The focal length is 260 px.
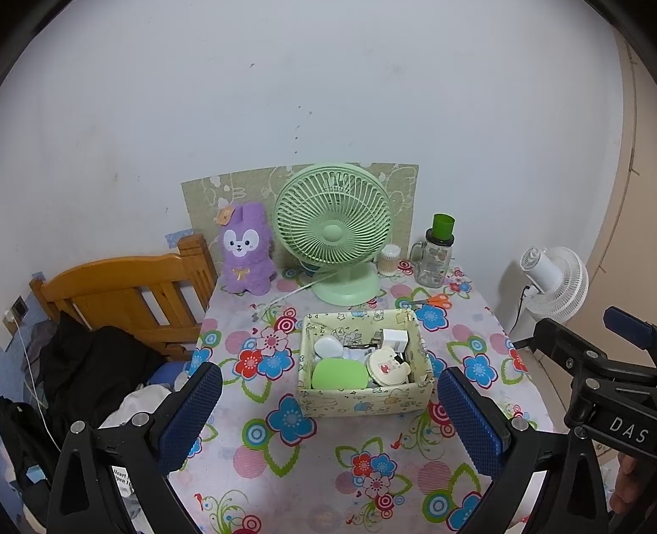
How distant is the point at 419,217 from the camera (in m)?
0.691

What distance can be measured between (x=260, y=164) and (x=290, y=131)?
106 mm

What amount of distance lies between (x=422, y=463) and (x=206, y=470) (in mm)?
348

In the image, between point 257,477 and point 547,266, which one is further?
point 547,266

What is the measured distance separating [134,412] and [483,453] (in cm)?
77.5

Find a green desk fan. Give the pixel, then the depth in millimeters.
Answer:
(334,232), 443 millimeters

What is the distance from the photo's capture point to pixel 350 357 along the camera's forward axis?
47.2 cm

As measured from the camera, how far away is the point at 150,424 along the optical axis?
0.189 feet

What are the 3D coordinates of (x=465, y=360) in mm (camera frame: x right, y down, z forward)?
(281, 186, 453)

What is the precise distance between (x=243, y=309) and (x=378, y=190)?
1.359ft

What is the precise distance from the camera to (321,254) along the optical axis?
48.6 cm

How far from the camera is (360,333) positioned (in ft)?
1.519

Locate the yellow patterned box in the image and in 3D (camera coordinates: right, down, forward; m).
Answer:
(364,403), at (0.053, 0.199, 0.339)

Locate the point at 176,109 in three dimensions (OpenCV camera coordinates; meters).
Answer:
(-0.353, -0.380, 0.450)

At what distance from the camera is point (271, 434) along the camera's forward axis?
1.156 ft

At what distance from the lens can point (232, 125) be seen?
0.504 metres

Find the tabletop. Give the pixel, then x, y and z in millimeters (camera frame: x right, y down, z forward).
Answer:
(326,473), at (-3, 307, 298)

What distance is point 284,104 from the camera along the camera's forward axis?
1.622ft

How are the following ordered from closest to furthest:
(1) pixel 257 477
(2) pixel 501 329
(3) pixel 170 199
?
(1) pixel 257 477, (2) pixel 501 329, (3) pixel 170 199

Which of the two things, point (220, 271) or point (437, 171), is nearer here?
point (437, 171)
